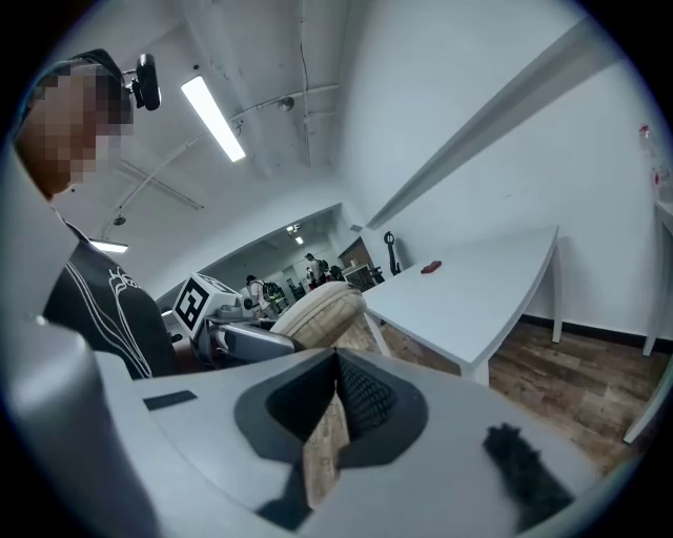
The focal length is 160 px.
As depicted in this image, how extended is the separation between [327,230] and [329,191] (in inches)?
78.85

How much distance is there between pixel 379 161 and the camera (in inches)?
61.58

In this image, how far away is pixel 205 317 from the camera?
0.146m

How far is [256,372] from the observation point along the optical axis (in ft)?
0.205

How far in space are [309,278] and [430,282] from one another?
13.522 feet

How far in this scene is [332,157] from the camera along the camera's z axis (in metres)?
2.609

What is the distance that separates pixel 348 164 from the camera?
7.326ft

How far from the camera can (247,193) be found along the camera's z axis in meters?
2.633

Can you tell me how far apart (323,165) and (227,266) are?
3959mm

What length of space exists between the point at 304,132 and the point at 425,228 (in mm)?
2212

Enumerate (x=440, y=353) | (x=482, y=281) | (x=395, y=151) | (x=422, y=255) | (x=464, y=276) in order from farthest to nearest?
1. (x=422, y=255)
2. (x=395, y=151)
3. (x=464, y=276)
4. (x=482, y=281)
5. (x=440, y=353)

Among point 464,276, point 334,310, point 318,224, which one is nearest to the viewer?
point 334,310

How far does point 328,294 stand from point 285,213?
112.90 inches

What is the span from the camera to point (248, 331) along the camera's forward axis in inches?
5.53

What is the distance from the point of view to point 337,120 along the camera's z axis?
1.823 meters

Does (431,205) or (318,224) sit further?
(318,224)

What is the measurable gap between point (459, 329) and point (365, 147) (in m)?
2.074

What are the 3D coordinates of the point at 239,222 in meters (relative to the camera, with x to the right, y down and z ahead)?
(-1.796, -0.821, 2.591)

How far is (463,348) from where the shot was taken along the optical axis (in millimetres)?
272

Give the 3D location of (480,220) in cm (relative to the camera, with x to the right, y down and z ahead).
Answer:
(105.1, -34.6, 91.4)

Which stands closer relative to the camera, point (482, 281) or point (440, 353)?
point (440, 353)

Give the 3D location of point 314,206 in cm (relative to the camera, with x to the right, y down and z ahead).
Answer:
(-40.6, -110.2, 276.9)

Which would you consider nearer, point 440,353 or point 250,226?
point 440,353
